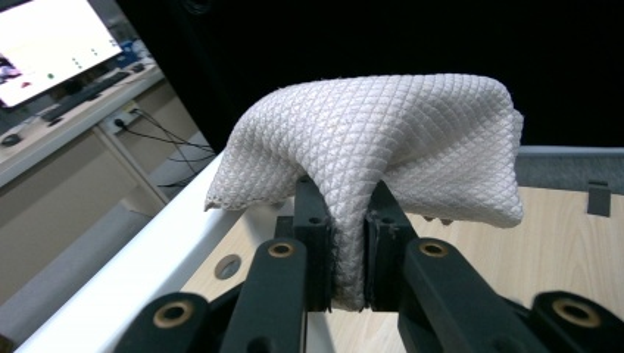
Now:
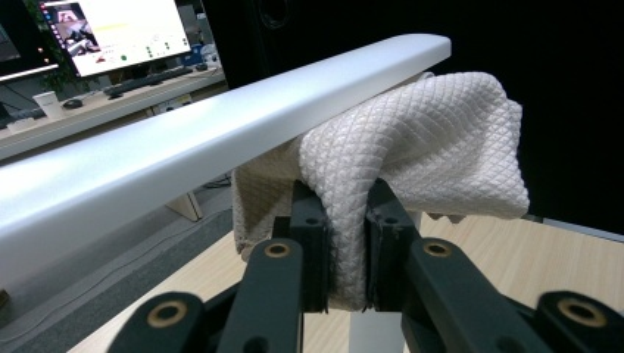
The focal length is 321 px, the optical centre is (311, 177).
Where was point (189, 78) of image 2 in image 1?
[127, 84]
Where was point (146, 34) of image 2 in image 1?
[67, 45]
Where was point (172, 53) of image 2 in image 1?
[102, 59]
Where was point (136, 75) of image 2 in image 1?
[71, 91]
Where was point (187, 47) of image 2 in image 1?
[117, 49]
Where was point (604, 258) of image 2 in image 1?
[529, 206]
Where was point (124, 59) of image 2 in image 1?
[51, 77]
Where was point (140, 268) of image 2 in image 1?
hidden
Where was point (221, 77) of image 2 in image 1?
[160, 75]
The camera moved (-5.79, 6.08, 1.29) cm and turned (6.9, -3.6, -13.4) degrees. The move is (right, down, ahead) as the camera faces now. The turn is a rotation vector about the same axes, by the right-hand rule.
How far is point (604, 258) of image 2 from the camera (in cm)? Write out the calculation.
Same point in image 1: (529, 206)
Lens distortion: small
Without the rotation = (529, 206) rotated by (-6.9, 3.6, 13.4) degrees = (548, 304)
Disparity in x = 548 - 604 = -56 px
Pixels from centre = 548 - 311 = 237 px
Depth = (focal length · move right - pixels from centre · move ahead) / disparity = (321 · (-5.79) - 237 · 1.29) / (-56) = (-1858.59 - 305.73) / (-56) = -2164.32 / (-56) = 38.6 cm
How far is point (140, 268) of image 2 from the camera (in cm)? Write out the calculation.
Same point in image 1: hidden, so can't triangulate
Depth ≈ 156.7 cm
